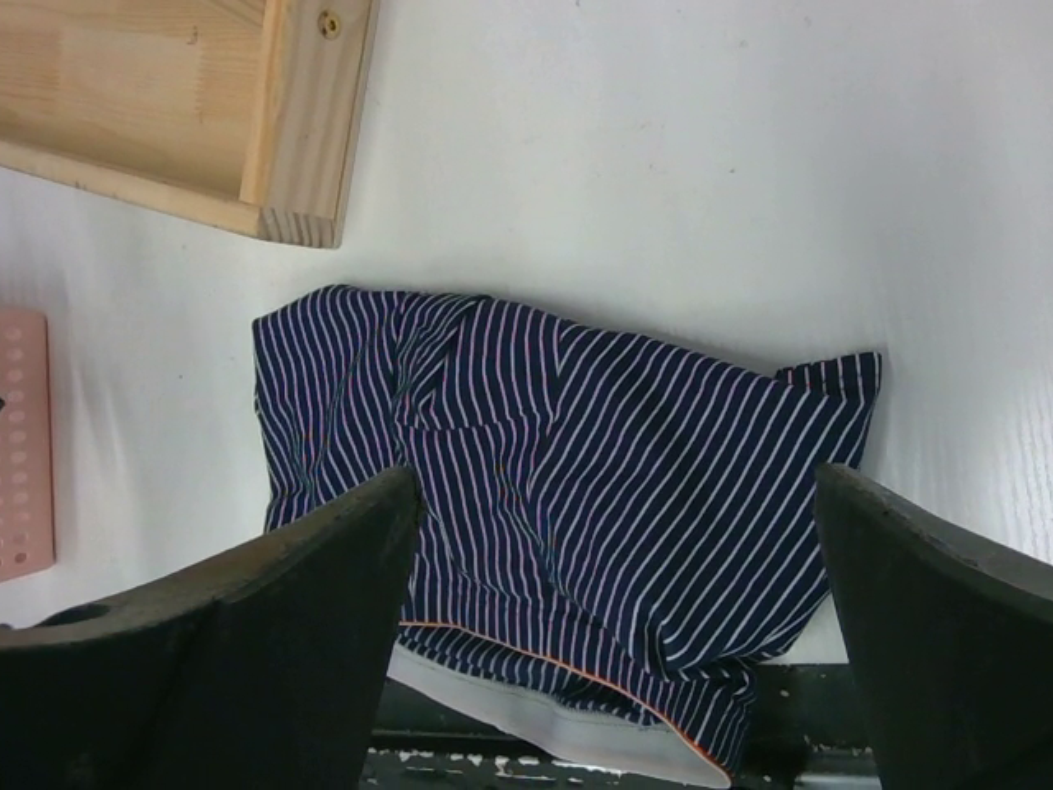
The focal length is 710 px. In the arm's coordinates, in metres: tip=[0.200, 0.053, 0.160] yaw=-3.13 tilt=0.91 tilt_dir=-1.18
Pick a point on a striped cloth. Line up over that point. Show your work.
Striped cloth: pixel (616, 456)
Spot straight below the gripper: (766, 421)
Offset right in the image ≈ -0.061 m
Offset up in the image ≈ -0.017 m
Image right, in the arm's axes = (cos(yaw), sin(yaw)) = (cos(-3.13), sin(-3.13)) = (-1.000, -0.012)
Image up, in the arm's axes = (-sin(yaw), cos(yaw)) = (0.012, -1.000)
Move = offset right · image right + offset up · image up = -0.061 · (-1.000, -0.012) + (-0.017) · (0.012, -1.000) = (0.061, 0.018) m
Target = tip + move = (0.200, 0.053) + (0.061, 0.018) = (0.261, 0.071) m
Distance to move = √(0.061² + 0.018²) = 0.064 m
Lined up before the move (within 0.02 m)? 0.064 ≥ 0.02, so no
